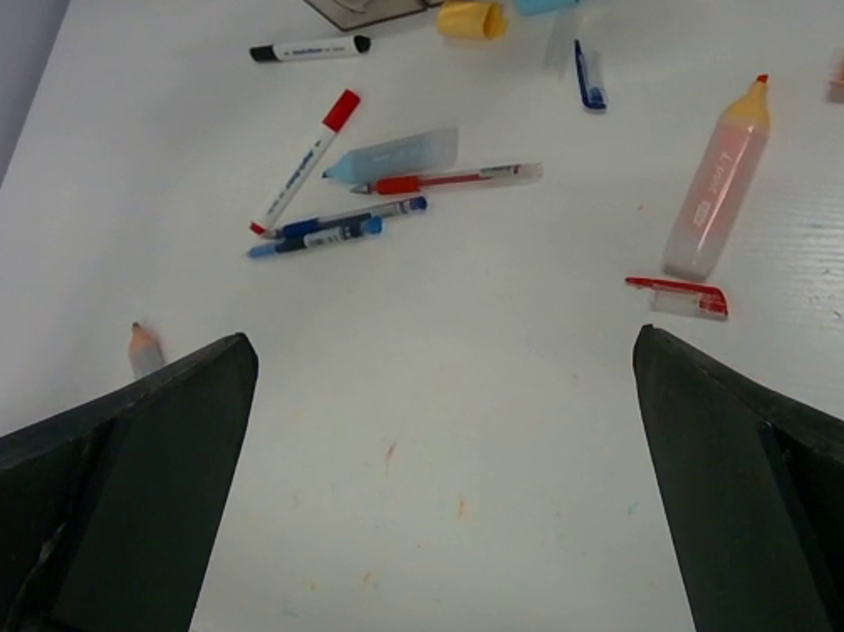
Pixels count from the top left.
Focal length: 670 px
The axial distance from the jaws to the red-capped marker at column 338, row 114 is 29.5 centimeters.
Moving straight along its axis, the tool tip reaches the level of the red pen at column 509, row 173 after 20.2 centimeters.
With the gripper as reference, the red-capped marker at column 338, row 114 sits to the left.
The left/right displacement of the red pen at column 509, row 173 relative to the tool tip is 3.1 centimeters to the right.
